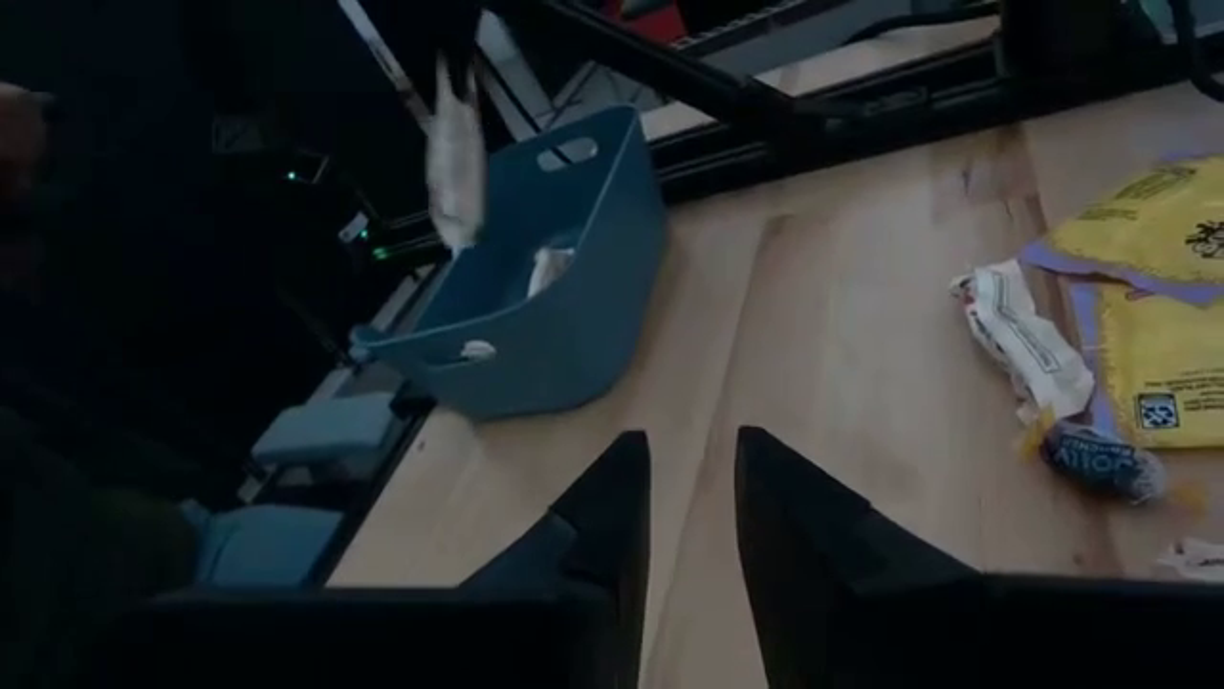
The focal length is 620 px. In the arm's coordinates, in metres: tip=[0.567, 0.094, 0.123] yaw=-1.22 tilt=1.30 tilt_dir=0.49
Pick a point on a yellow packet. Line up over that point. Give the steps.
Yellow packet: at (1167, 288)
Where the gripper would land: below the image
Error right in the image ≈ 0.147 m
Error up in the image ≈ 0.107 m
Image right, in the arm's axes = (cos(yaw), sin(yaw)) = (cos(-1.22), sin(-1.22)) = (0.344, -0.939)
Image up, in the arm's axes = (-sin(yaw), cos(yaw)) = (0.939, 0.344)
Move = error right · image right + error up · image up = 0.147 · (0.344, -0.939) + 0.107 · (0.939, 0.344) = (0.151, -0.101) m
Target = tip + move = (0.567, 0.094) + (0.151, -0.101) = (0.718, -0.007) m
Length of the move = √(0.151² + (-0.101)²) = 0.182 m
Lined up before moving (within 0.02 m)? 0.182 ≥ 0.02, so no
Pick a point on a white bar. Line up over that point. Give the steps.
White bar: at (1024, 345)
Where the gripper would land: below the image
Error right in the image ≈ 0.097 m
Error up in the image ≈ 0.100 m
Image right, in the arm's axes = (cos(yaw), sin(yaw)) = (cos(-1.22), sin(-1.22)) = (0.344, -0.939)
Image up, in the arm's axes = (-sin(yaw), cos(yaw)) = (0.939, 0.344)
Move = error right · image right + error up · image up = 0.097 · (0.344, -0.939) + 0.100 · (0.939, 0.344) = (0.127, -0.057) m
Target = tip + move = (0.567, 0.094) + (0.127, -0.057) = (0.694, 0.037) m
Length of the move = √(0.127² + (-0.057)²) = 0.139 m
Lined up before moving (within 0.02 m)? 0.139 ≥ 0.02, so no
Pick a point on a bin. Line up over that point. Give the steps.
Bin: at (557, 309)
Where the gripper would land: below the image
Error right in the image ≈ -0.069 m
Error up in the image ≈ 0.160 m
Image right, in the arm's axes = (cos(yaw), sin(yaw)) = (cos(-1.22), sin(-1.22)) = (0.344, -0.939)
Image up, in the arm's axes = (-sin(yaw), cos(yaw)) = (0.939, 0.344)
Move = error right · image right + error up · image up = -0.069 · (0.344, -0.939) + 0.160 · (0.939, 0.344) = (0.127, 0.120) m
Target = tip + move = (0.567, 0.094) + (0.127, 0.120) = (0.694, 0.214) m
Length of the move = √(0.127² + 0.120²) = 0.175 m
Lined up before moving (within 0.02 m)? 0.175 ≥ 0.02, so no
